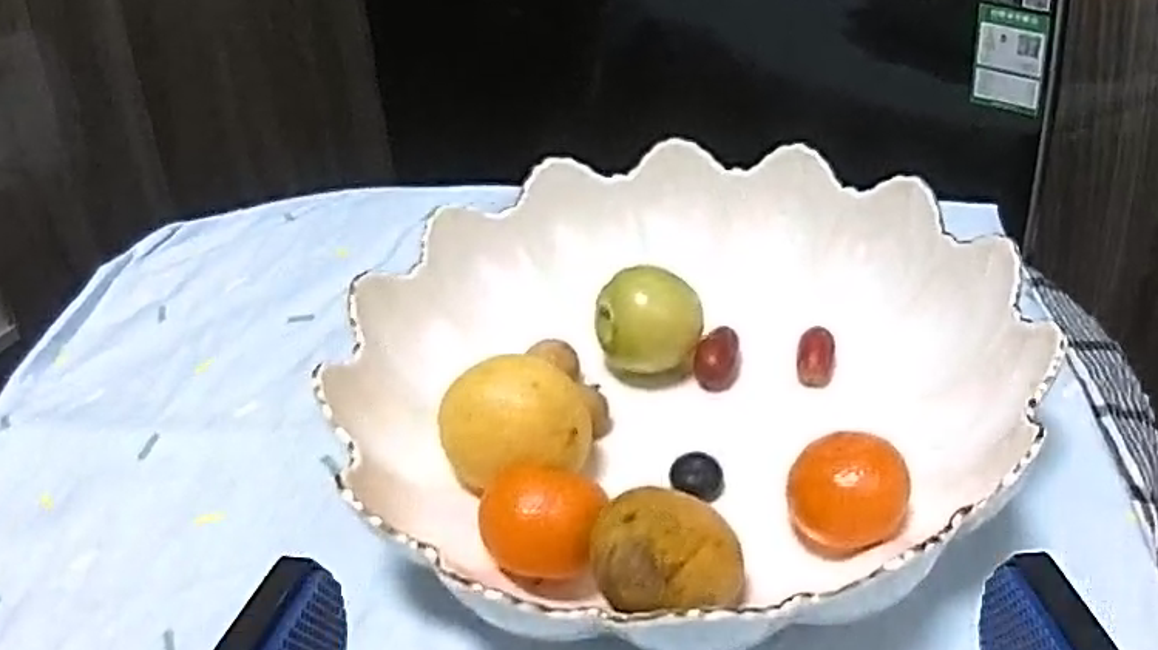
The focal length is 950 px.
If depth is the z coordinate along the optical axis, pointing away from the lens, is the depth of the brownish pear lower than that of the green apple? yes
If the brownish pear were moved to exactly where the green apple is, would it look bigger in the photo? no
